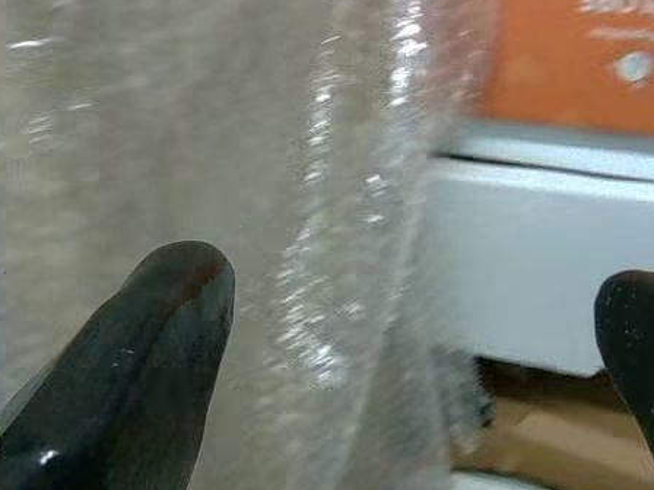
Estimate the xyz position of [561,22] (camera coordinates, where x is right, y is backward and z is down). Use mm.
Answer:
(125, -306, -119)

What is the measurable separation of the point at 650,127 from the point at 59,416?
0.341 meters

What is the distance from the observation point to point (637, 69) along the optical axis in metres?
0.305

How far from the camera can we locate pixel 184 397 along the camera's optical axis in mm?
79

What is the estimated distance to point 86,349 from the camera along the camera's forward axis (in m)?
0.068

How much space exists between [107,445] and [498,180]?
1.043ft

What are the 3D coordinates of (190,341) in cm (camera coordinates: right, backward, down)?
(-1.8, -8.0, 1.3)

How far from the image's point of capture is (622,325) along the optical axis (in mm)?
90

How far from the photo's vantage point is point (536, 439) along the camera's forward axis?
19.35 inches

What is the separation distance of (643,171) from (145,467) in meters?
0.346

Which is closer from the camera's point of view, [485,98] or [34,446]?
[34,446]

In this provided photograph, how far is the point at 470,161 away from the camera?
0.370 metres

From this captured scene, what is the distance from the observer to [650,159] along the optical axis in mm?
334

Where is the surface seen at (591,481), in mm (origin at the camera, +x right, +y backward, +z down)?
(222, -478, 199)

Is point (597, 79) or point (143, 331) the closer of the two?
point (143, 331)

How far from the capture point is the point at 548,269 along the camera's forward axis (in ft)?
1.196

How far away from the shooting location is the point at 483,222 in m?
0.363

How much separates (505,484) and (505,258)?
24.7 centimetres

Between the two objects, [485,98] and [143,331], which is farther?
[485,98]

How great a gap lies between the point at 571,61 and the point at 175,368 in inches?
12.11
